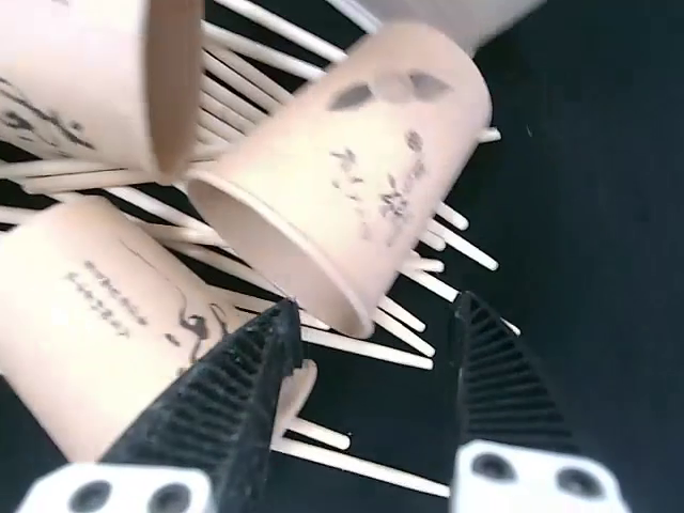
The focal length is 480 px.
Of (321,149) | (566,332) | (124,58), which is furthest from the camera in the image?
(566,332)

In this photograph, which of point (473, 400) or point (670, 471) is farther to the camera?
point (670, 471)

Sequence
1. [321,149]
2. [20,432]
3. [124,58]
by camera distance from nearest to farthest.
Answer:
[124,58], [321,149], [20,432]

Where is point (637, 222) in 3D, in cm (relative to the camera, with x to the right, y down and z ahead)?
(14.9, -1.3, 24.2)

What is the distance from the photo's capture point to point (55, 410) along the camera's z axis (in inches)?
4.85

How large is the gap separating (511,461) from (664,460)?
0.236 meters

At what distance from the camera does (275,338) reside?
0.390 feet

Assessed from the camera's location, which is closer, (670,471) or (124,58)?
(124,58)

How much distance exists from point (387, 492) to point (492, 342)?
0.435ft

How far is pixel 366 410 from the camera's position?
0.681 feet

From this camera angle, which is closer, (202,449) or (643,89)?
(202,449)

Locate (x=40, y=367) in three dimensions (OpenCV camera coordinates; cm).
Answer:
(-7.5, 3.0, 12.3)

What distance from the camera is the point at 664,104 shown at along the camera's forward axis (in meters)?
0.244

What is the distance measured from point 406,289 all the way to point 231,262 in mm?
76

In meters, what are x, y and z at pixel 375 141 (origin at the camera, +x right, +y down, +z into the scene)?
(0.011, -0.031, 0.138)

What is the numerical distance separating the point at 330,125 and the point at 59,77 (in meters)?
0.067

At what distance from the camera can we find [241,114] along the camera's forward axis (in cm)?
19.2

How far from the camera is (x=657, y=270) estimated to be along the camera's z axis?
24.5 cm

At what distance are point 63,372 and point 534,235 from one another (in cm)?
19.5

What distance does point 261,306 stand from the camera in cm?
19.4

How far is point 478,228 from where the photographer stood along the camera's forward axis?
0.719 feet

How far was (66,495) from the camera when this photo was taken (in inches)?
2.85
